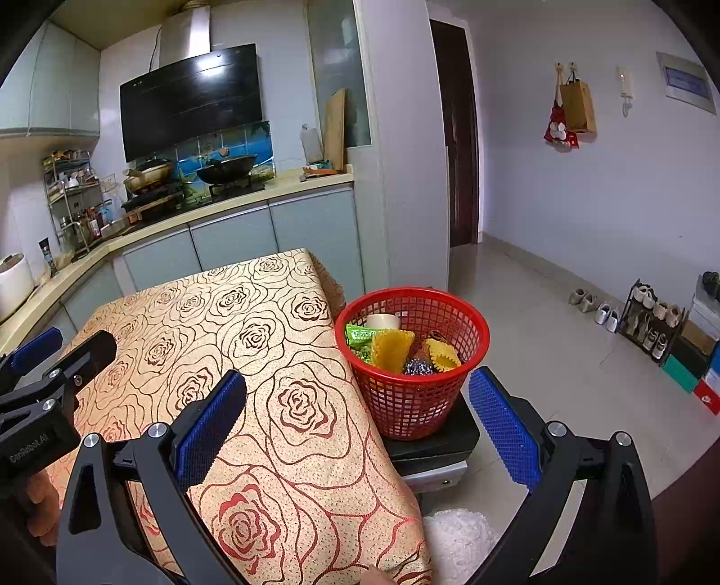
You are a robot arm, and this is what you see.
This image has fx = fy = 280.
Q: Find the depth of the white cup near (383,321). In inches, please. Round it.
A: 16
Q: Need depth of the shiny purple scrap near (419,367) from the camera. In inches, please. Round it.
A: 13
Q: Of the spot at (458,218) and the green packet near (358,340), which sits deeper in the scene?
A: spot at (458,218)
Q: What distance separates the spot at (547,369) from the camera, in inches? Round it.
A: 40
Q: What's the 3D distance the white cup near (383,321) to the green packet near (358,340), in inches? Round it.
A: 2
